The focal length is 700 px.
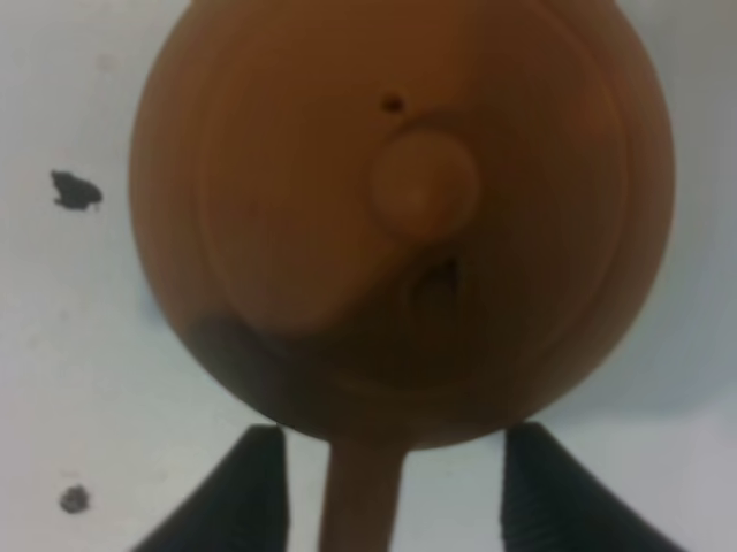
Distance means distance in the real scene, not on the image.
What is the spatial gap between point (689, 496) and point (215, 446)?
0.114m

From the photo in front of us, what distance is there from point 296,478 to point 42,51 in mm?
115

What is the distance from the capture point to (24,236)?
0.524ft

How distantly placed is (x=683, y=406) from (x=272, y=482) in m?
0.114

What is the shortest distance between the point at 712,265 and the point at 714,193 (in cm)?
1.6

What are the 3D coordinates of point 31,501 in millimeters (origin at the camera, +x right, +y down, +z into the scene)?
(-81, 54, 169)

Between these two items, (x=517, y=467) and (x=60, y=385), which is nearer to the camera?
(x=517, y=467)

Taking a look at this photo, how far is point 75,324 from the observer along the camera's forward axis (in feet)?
0.536

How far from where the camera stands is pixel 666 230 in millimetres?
161

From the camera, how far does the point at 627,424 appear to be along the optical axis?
0.553 ft

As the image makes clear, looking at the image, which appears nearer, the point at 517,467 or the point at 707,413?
the point at 517,467

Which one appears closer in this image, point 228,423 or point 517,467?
point 517,467

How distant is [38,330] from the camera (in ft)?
0.537

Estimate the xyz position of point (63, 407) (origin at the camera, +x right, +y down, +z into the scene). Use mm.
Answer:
(-72, 31, 166)

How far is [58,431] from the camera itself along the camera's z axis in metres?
0.167

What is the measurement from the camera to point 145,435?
6.58 inches

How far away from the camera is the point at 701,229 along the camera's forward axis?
0.163 metres

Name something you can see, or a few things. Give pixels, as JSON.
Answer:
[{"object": "stubby handle", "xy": [359, 501]}]
